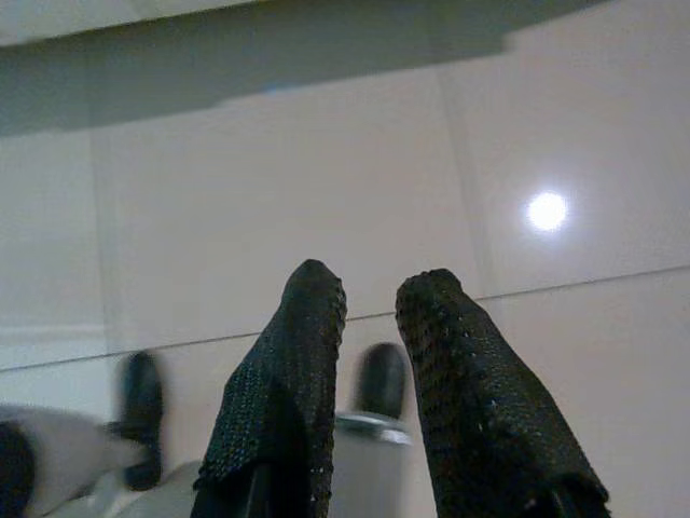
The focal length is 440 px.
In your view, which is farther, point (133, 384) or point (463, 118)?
point (463, 118)

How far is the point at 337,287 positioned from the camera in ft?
0.28

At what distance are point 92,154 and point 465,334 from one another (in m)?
0.87

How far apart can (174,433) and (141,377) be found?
10.2cm

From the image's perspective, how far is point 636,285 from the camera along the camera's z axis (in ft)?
1.96

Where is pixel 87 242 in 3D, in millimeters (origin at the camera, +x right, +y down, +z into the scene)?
(-432, -19, 723)

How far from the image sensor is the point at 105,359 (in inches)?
26.18

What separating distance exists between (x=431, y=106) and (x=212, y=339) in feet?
1.68

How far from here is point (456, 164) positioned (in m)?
0.68

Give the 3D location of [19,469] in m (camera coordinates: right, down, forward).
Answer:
(-0.240, 0.160, 0.319)

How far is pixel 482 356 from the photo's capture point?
67mm

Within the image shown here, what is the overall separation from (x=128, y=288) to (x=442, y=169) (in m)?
0.54

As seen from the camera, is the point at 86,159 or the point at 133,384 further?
the point at 86,159

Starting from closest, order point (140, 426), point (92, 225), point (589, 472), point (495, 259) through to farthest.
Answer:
point (589, 472)
point (140, 426)
point (495, 259)
point (92, 225)

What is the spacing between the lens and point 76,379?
26.21 inches

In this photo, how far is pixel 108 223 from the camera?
28.62 inches

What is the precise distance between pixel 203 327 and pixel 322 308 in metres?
0.64

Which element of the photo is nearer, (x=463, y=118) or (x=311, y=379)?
(x=311, y=379)

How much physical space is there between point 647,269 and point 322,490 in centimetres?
71.8

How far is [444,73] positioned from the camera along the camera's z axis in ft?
2.36

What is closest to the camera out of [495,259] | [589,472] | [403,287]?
[589,472]

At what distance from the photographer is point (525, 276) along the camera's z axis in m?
0.64

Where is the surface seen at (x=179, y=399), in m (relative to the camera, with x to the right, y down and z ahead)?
(-0.242, 0.215, 0.631)
